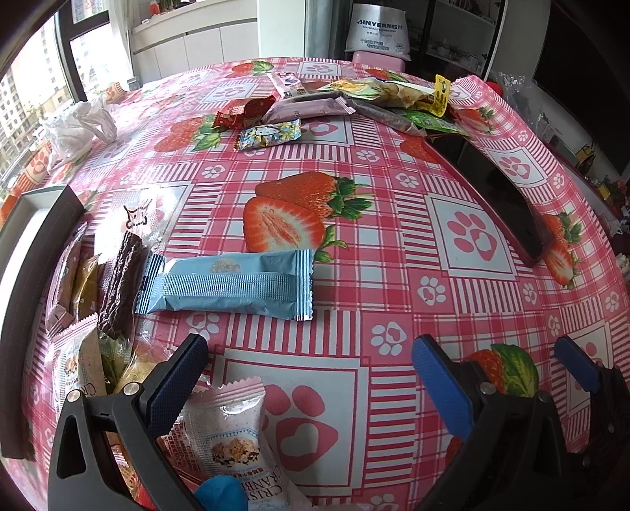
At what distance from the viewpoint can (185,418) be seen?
0.08 meters

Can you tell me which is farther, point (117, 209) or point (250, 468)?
point (117, 209)

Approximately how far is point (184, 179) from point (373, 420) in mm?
203

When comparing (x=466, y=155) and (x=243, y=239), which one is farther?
(x=466, y=155)

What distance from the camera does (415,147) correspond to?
195 millimetres

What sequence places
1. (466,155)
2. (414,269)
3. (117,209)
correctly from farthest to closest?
(466,155) > (117,209) > (414,269)

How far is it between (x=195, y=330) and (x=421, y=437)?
12.5cm

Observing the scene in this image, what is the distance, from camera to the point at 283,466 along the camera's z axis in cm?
8.1

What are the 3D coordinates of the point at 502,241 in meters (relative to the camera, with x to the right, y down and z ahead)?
(0.152, -0.021, 0.144)

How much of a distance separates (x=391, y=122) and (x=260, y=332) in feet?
0.74

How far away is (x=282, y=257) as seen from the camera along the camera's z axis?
0.392 ft

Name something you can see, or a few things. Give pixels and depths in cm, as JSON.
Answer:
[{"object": "white cranberry crisp packet", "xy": [232, 440], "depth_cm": 7.3}]

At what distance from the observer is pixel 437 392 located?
0.08 m

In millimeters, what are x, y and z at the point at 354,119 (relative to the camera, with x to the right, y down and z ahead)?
(47, -155, 214)

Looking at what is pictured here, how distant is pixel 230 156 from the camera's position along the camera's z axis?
178mm

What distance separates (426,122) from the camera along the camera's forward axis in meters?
0.21

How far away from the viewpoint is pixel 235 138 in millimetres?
192

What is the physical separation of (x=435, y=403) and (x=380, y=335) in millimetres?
44
